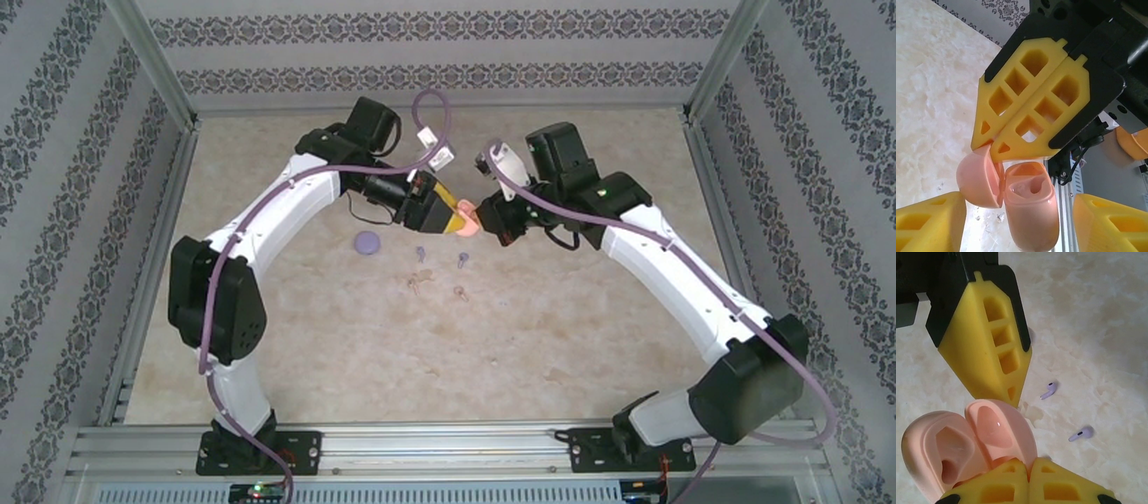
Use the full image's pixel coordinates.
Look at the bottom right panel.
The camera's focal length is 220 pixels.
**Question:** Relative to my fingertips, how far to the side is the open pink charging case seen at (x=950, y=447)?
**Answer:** Left: 3.1 cm

